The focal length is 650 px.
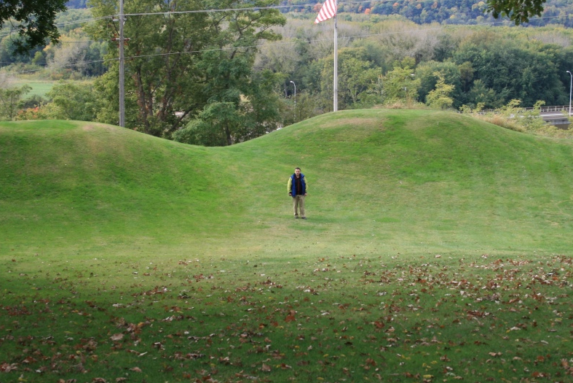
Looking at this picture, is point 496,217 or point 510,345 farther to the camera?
point 496,217

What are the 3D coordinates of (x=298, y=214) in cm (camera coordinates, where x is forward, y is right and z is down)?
(2310, 42, 82)

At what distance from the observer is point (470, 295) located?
1045 centimetres

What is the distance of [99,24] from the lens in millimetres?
47355

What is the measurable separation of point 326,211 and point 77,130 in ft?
37.5

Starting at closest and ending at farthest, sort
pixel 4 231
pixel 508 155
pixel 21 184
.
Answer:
pixel 4 231 < pixel 21 184 < pixel 508 155

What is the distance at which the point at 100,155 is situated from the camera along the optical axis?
26.4m

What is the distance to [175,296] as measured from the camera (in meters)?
11.0

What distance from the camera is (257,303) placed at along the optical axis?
34.0ft

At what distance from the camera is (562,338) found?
8.13 metres

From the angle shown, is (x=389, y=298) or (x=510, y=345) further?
(x=389, y=298)

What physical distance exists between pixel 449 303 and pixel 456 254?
6547 mm

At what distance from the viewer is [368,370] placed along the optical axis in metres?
7.32

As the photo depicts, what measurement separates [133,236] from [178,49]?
33.9 metres

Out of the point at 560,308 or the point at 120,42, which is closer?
the point at 560,308

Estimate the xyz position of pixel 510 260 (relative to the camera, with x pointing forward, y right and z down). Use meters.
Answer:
(14.72, 5.10, 1.57)

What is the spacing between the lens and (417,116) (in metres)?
33.7

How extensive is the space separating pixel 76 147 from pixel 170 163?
3.76 metres

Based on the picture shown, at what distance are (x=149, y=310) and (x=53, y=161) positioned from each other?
17.2 m

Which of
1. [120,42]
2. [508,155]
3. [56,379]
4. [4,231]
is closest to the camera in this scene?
[56,379]

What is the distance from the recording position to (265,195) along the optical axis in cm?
2585

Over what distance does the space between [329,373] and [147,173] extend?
788 inches

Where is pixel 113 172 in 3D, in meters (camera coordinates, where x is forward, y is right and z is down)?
(25.49, -6.70, -0.74)
